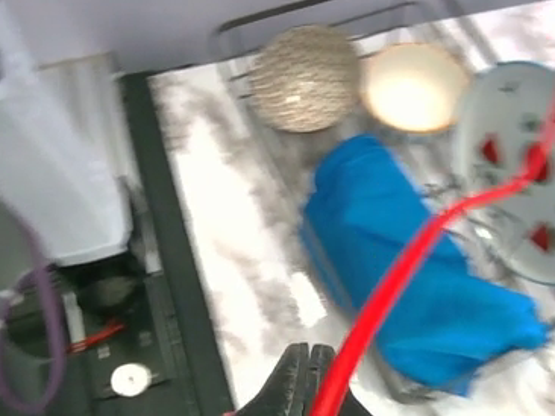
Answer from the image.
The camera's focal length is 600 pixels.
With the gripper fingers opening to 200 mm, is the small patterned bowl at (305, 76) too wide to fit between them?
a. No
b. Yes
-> a.
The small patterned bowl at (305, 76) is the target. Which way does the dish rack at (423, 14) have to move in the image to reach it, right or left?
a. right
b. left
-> b.
